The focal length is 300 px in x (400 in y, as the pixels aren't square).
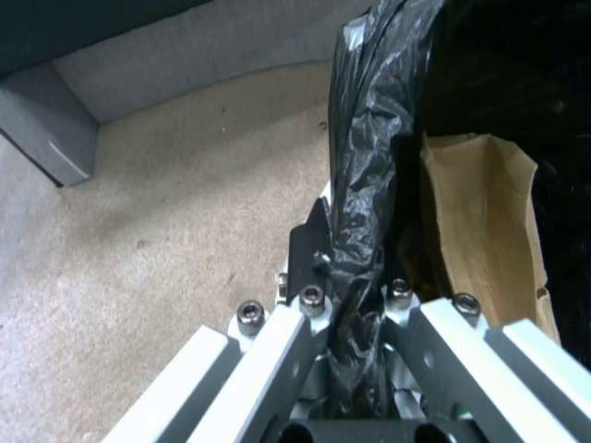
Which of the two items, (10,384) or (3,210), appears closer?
(10,384)

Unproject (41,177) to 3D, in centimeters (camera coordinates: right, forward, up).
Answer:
(-51.7, 60.0, 7.2)

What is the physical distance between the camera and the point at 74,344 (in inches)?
17.84

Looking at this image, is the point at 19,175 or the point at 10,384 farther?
the point at 19,175

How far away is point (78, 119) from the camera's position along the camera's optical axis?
57.5 cm

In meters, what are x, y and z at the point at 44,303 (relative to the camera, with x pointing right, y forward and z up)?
(-0.415, 0.487, -0.098)

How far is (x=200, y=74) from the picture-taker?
2.014ft

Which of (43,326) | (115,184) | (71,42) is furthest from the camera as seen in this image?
(115,184)

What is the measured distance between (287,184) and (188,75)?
29.3 centimetres

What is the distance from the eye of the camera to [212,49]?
582 mm

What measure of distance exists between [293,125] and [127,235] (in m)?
0.330

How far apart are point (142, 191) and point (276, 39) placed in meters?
0.334

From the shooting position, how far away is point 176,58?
58.3 cm

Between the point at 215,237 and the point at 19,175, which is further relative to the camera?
the point at 19,175

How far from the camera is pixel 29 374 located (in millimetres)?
445

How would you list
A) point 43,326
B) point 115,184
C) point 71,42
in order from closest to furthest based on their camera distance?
point 71,42 < point 43,326 < point 115,184

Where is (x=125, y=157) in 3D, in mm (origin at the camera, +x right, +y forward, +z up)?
(-336, 589, 101)

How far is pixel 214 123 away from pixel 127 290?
0.281m

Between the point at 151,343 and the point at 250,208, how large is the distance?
0.214 metres

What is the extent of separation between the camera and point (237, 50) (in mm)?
590

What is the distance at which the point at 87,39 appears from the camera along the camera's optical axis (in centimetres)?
40.3

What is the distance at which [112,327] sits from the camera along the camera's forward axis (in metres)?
0.454

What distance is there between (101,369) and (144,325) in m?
0.073
